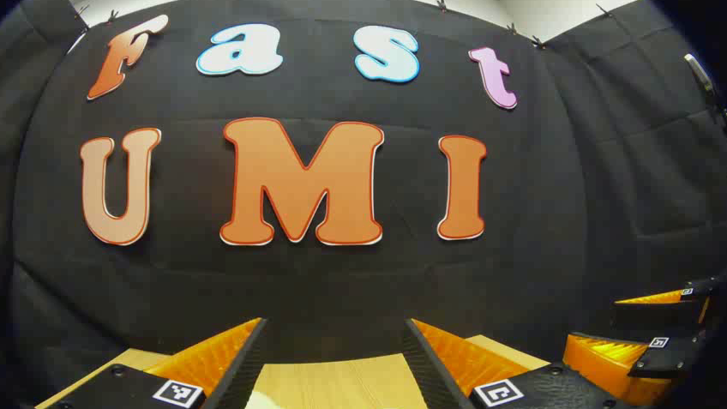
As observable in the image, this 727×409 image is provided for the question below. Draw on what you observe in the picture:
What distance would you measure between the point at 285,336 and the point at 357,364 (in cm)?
25.9

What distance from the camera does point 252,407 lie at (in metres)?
0.455

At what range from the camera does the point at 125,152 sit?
53.7cm

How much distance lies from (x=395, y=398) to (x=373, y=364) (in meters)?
0.204

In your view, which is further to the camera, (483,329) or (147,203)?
(483,329)

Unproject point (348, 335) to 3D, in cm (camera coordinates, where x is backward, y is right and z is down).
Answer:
(-72.5, -3.5, 43.9)

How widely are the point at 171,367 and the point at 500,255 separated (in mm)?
956

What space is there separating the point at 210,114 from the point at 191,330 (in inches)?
26.78

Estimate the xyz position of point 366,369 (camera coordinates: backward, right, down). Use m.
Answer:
(-0.703, 0.024, 0.571)

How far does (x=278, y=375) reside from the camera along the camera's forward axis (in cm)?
63.4

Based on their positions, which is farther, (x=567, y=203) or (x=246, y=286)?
(x=567, y=203)

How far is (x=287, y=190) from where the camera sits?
2.144 ft

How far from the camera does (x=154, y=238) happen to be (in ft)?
1.836

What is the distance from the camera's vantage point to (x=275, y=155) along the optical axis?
64.4cm

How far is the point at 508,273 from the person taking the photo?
86.2cm

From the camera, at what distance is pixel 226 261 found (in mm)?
621

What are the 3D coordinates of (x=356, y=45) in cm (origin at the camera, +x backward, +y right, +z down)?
(-70.4, -0.8, -54.6)

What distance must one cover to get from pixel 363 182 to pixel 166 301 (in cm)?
66.1

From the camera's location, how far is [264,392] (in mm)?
536

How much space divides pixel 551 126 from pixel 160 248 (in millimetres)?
1395

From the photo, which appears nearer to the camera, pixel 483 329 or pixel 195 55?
pixel 195 55
